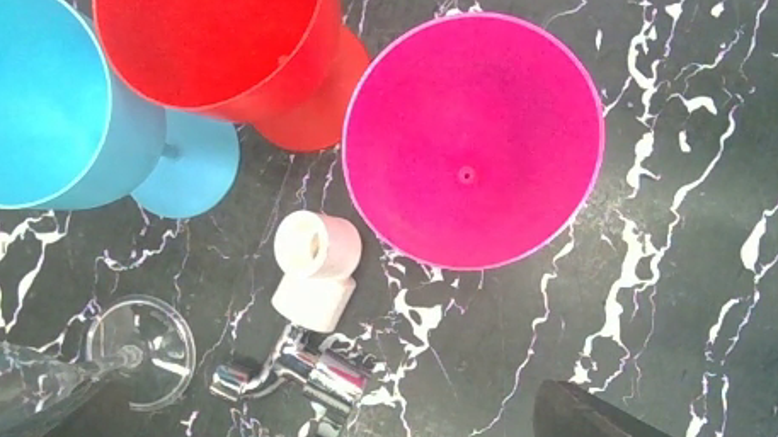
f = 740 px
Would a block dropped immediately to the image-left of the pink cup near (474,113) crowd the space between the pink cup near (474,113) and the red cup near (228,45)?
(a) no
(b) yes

b

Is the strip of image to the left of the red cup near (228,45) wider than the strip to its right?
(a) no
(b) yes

a

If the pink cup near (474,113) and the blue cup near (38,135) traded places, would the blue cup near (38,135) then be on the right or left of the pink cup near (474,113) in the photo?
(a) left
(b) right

b

